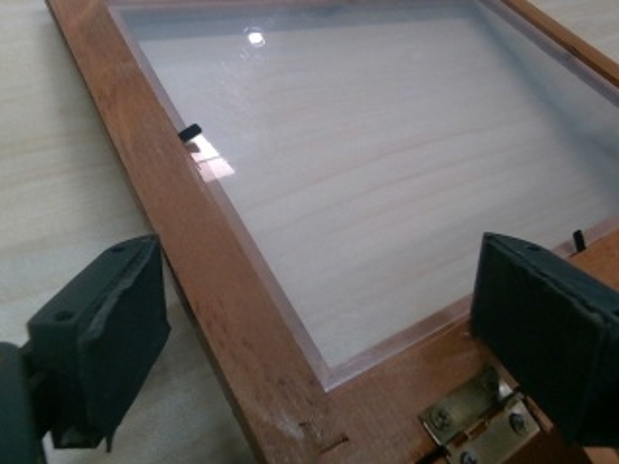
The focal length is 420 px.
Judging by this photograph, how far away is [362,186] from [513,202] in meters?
0.081

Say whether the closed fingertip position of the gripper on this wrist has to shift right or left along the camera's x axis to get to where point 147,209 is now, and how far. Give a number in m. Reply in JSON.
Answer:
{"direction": "left", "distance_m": 0.038}

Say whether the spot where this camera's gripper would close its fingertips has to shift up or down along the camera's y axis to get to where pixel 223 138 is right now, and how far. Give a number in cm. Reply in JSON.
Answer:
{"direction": "up", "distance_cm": 4.3}

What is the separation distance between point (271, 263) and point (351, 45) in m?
0.134

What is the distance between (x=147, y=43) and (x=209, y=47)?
2.6 centimetres

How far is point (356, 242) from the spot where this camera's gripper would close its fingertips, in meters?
0.052

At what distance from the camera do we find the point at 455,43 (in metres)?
0.255

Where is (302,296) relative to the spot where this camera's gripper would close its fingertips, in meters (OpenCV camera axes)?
(-0.004, 0.016, 0.030)

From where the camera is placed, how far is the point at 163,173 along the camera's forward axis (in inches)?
3.84

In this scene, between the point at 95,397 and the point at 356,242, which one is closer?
the point at 95,397

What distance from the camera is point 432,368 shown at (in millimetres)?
90

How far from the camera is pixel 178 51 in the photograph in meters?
0.172

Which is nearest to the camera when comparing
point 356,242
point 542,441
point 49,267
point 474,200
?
point 542,441

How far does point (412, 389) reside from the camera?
0.285 feet

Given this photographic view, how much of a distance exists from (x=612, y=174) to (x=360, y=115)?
159 mm

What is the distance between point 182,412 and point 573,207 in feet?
0.688

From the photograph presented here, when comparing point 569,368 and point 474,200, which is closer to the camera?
point 569,368

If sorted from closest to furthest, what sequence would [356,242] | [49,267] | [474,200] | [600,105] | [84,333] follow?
[84,333] → [49,267] → [356,242] → [474,200] → [600,105]

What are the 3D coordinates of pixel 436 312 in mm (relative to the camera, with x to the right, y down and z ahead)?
(46, 29, 157)

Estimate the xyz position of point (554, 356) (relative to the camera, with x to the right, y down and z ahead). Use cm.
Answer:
(4.2, 2.2, 7.5)

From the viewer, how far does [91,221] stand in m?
0.127

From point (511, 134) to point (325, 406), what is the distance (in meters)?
0.205

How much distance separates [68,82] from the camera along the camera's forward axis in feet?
0.479

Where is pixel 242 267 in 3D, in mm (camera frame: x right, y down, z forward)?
(-15, 8, 91)

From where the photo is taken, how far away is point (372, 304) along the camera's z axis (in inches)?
5.98

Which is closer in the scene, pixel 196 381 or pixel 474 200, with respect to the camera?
pixel 196 381

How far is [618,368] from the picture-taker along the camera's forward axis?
0.067 metres
